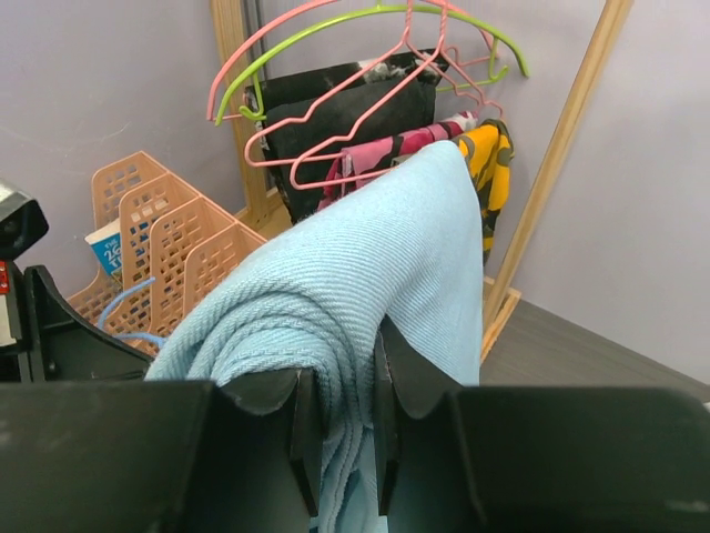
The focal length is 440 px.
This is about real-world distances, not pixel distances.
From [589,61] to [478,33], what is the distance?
0.820ft

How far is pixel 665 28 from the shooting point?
0.50 meters

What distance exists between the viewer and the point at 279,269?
0.10 m

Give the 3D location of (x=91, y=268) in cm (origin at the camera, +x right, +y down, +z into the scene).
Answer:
(-44.9, 0.4, 72.9)

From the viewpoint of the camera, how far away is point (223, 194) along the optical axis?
92.2 centimetres

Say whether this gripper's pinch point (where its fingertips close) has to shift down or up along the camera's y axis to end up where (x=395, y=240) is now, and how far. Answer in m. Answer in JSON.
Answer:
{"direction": "up", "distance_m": 0.026}

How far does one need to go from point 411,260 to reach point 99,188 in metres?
0.66

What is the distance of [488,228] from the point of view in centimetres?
66.5

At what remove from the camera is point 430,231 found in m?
0.15

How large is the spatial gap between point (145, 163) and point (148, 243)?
12.4cm

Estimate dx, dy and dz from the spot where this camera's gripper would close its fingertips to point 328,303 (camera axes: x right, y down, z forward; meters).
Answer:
(-0.004, -0.009, -0.049)

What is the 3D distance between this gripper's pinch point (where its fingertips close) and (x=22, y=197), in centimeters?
23.6

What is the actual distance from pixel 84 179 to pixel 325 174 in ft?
1.24

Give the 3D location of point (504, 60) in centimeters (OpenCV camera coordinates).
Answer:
(20.7, -28.8, 60.6)

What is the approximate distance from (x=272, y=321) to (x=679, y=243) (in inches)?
28.42

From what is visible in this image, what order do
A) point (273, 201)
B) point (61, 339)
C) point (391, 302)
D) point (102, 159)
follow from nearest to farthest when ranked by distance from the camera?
point (391, 302) → point (61, 339) → point (102, 159) → point (273, 201)

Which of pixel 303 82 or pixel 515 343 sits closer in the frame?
pixel 303 82

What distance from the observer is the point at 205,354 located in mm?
95

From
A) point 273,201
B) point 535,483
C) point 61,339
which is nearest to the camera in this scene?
point 535,483

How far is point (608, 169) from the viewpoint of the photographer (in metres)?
0.62

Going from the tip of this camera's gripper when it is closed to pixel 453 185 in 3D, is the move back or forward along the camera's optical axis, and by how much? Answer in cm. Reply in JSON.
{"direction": "forward", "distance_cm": 3.8}

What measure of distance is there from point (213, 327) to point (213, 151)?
0.82 m

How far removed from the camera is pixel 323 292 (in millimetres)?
101

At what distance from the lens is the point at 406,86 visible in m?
0.57

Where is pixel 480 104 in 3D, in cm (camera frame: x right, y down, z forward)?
(18.6, -24.2, 64.9)

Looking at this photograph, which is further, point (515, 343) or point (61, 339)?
point (515, 343)

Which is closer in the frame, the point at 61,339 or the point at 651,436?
the point at 651,436
